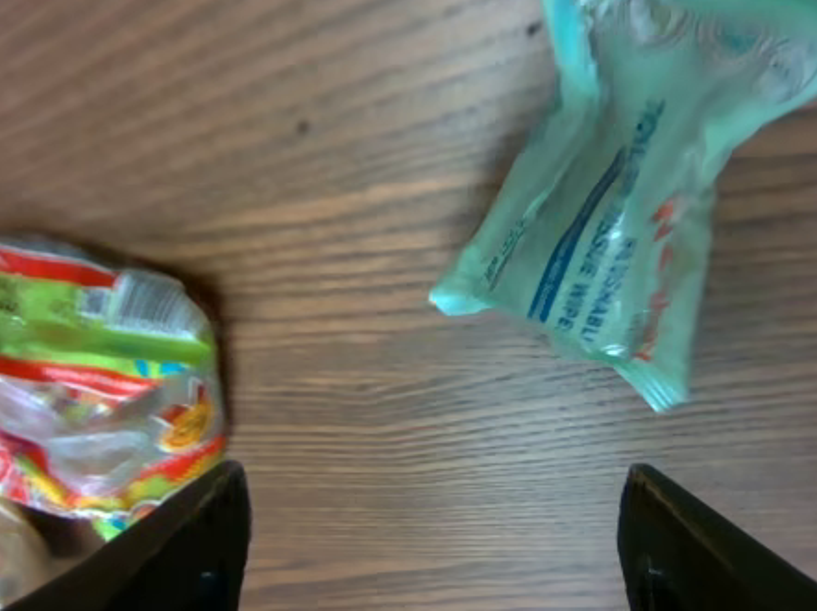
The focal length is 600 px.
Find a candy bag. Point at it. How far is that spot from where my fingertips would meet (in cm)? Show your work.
Where the fingertips would meet: at (429, 495), depth: about 9.5 cm
Candy bag: at (60, 342), depth: about 21.2 cm
Ahead = object depth - fingertip depth = 21.2 - 9.5 = 11.7 cm
Right of the fingertips: about -13.2 cm
Down from the fingertips: about -1.1 cm
Distance = sqrt(ahead^2 + right^2 + down^2) = sqrt(11.7^2 + (-13.2)^2 + (-1.1)^2) = 17.7 cm
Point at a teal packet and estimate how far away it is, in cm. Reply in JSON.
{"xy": [705, 37], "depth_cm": 13.2}
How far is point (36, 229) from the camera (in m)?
0.24
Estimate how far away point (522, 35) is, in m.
0.17
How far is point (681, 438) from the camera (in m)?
0.20
